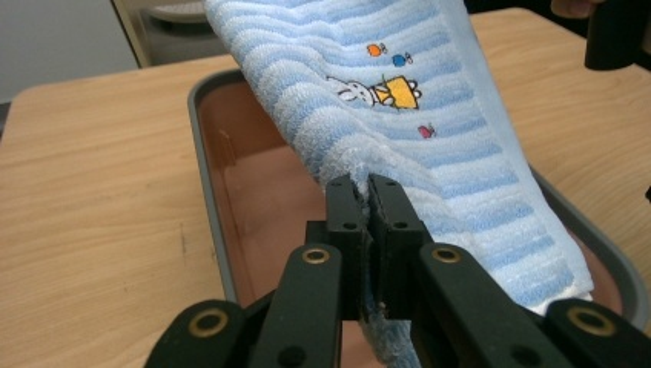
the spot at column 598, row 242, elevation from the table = 0.09 m.
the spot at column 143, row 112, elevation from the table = 0.00 m.
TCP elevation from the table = 0.14 m.
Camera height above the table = 0.23 m.
